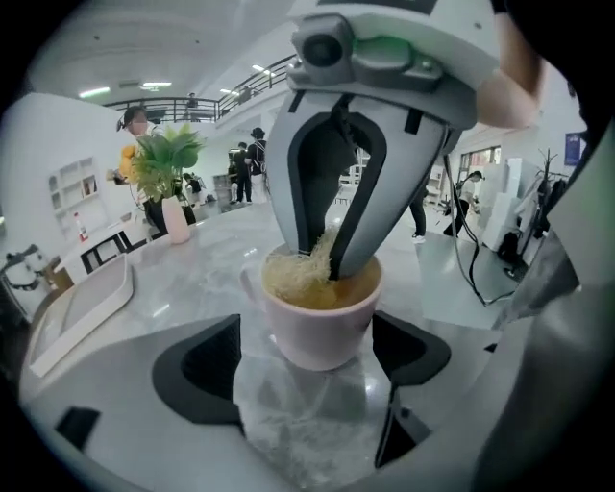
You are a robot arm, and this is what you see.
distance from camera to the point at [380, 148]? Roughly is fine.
Somewhere near 7 cm.

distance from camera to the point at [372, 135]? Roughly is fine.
Somewhere near 7 cm.

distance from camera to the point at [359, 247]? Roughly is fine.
Somewhere near 8 cm.

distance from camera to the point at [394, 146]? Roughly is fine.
Somewhere near 6 cm.

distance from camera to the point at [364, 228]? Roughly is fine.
Somewhere near 8 cm.

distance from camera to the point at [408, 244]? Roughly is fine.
Somewhere near 30 cm.

